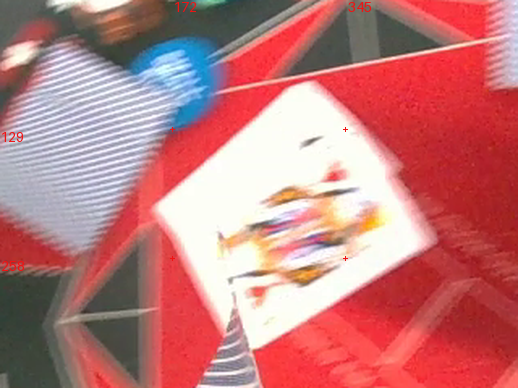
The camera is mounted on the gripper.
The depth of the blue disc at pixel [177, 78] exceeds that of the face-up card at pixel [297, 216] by 0.042 m.
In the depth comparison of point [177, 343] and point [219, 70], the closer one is point [177, 343].
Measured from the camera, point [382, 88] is 0.277 m away.
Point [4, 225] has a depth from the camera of 0.311 m.
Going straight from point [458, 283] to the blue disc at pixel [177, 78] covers 0.159 m.
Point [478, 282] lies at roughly 0.235 m from the camera.
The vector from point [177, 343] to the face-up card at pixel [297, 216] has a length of 0.073 m.
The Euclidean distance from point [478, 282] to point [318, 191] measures 0.073 m.
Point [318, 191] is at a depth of 0.265 m.
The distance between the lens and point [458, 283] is 0.237 m.
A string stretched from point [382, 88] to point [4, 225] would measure 0.192 m.
